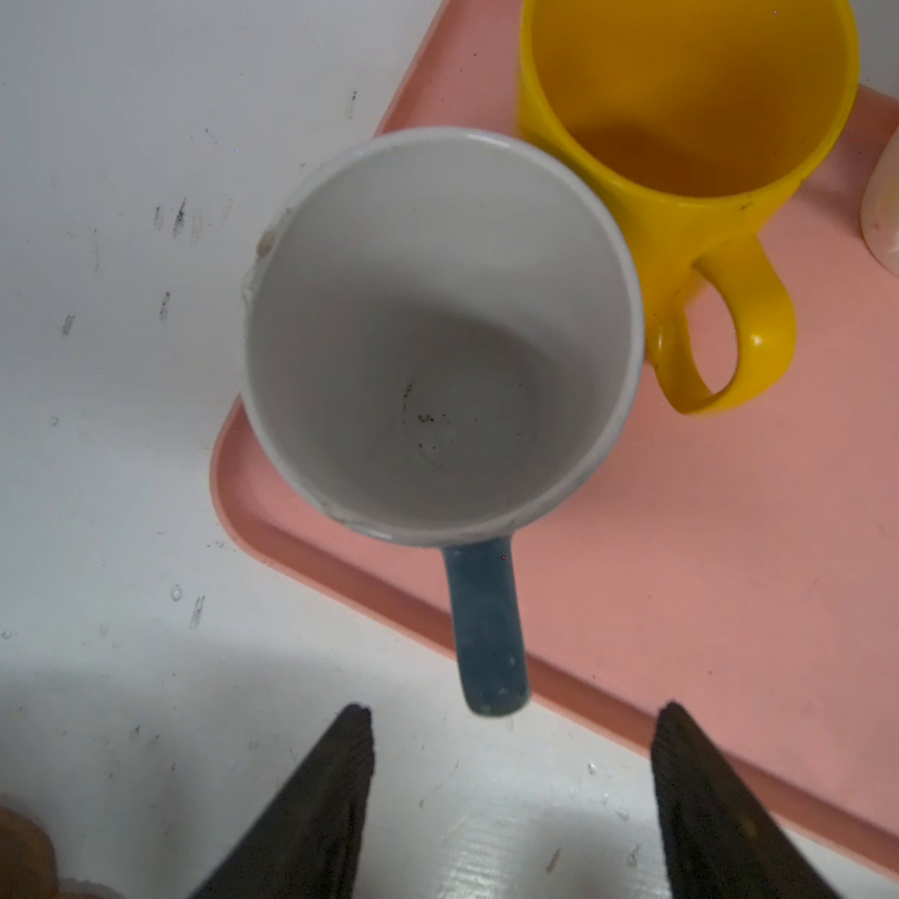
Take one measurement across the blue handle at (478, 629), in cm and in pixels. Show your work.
Real span: about 1.4 cm
Edges: (454, 633), (520, 624)
Span in pixels = sqrt((520 - 454)^2 + (633 - 624)^2) = 67 px
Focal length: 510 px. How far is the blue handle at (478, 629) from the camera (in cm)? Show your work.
Distance = focal length * real span / span in pixels = 510 * 1.4 / 67 = 10.7 cm
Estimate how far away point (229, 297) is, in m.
0.213
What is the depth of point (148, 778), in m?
0.185
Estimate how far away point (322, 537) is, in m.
0.197
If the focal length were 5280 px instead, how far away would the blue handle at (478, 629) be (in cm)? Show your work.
Distance = focal length * real span / span in pixels = 5280 * 1.4 / 67 = 110.3 cm
